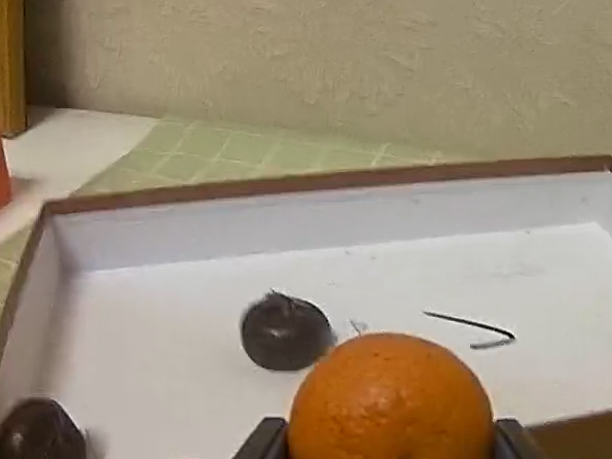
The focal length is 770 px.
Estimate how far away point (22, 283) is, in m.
0.32
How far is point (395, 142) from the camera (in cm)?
58.8
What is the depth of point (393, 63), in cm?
56.0
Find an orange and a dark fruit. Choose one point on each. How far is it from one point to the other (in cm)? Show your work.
Orange: pixel (392, 417), depth: about 13.3 cm
Dark fruit: pixel (284, 333), depth: about 33.1 cm
Difference across the image: about 4.9 cm
Depth difference = 33.1 - 13.3 = 19.8 cm
Distance = sqrt(difference across the image^2 + depth difference^2) = sqrt(4.9^2 + 19.8^2) = 20.4 cm
